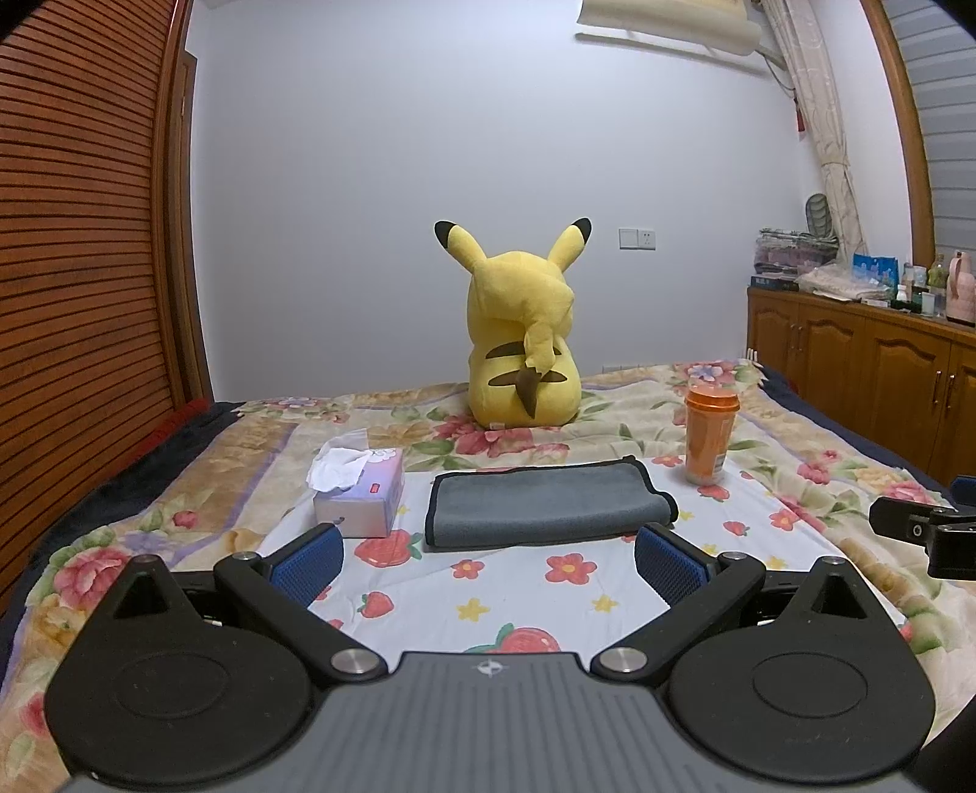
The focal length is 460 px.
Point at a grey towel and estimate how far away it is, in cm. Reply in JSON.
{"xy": [554, 505], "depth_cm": 56.2}
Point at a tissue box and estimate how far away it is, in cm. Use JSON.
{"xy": [364, 510], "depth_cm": 51.9}
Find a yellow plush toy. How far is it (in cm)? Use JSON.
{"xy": [520, 298], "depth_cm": 83.5}
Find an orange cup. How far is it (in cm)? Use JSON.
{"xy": [713, 405], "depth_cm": 57.2}
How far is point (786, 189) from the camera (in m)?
1.717
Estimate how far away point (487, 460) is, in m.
0.790
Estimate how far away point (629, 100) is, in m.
1.593
